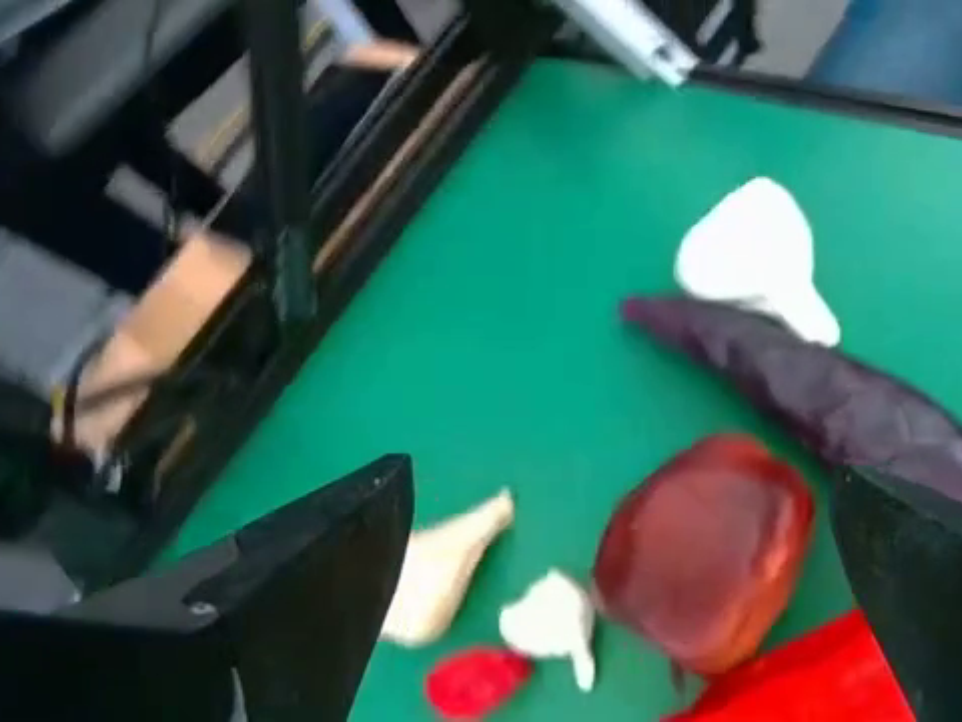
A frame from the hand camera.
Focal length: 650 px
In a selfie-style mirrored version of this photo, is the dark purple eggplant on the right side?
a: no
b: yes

a

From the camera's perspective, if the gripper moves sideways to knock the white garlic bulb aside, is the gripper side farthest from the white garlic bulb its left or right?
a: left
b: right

a

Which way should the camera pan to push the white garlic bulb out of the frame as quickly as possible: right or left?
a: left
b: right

a

